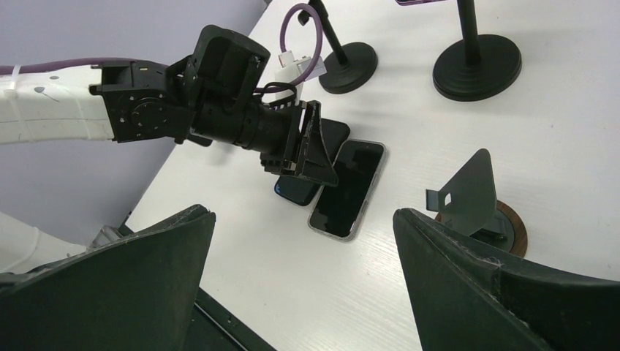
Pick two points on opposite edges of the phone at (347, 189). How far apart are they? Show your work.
Real size ≈ 14.9 cm
Edge pixels: (328, 235), (369, 142)
Apparent size = sqrt((369 - 328)^2 + (235 - 142)^2) = 102 px
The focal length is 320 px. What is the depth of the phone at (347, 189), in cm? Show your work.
Distance from the camera = focal length * real size / apparent size = 320 * 14.9 / 102 = 46.7 cm
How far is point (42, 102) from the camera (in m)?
0.266
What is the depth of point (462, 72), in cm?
43.7
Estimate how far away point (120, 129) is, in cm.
29.7
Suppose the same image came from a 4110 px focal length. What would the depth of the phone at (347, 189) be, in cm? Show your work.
Distance from the camera = focal length * real size / apparent size = 4110 * 14.9 / 102 = 600.4 cm
